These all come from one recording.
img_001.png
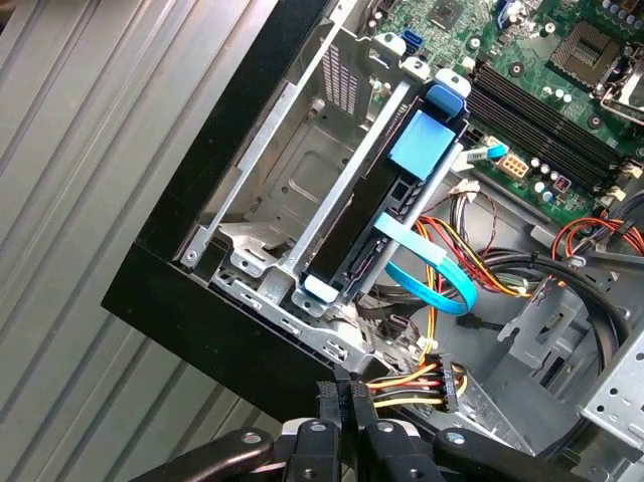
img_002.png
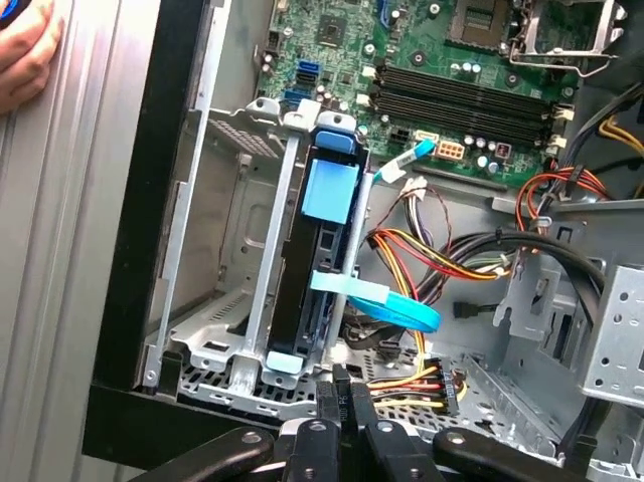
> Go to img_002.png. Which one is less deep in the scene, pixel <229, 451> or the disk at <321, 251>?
pixel <229, 451>
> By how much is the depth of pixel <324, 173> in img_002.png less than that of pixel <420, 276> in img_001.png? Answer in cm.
15.8 centimetres
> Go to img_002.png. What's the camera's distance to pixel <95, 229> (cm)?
35.0 centimetres
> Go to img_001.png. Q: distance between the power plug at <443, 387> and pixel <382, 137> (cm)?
11.8 centimetres
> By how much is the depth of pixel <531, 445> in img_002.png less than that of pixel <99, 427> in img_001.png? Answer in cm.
16.8 centimetres
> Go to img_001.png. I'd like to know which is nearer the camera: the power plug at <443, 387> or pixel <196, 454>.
pixel <196, 454>
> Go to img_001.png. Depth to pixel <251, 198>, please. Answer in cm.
30.9 centimetres
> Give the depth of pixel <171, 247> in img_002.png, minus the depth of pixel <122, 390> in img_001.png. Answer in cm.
-19.1 centimetres
